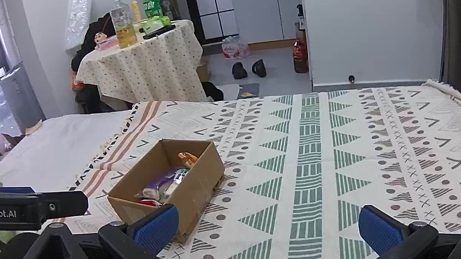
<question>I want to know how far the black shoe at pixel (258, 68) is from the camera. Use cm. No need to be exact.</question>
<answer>227</answer>
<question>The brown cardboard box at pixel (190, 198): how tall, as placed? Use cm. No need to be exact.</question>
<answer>10</answer>
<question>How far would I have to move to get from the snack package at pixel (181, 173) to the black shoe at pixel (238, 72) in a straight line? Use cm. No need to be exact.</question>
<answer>190</answer>
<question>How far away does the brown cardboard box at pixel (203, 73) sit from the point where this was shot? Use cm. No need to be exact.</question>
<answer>231</answer>
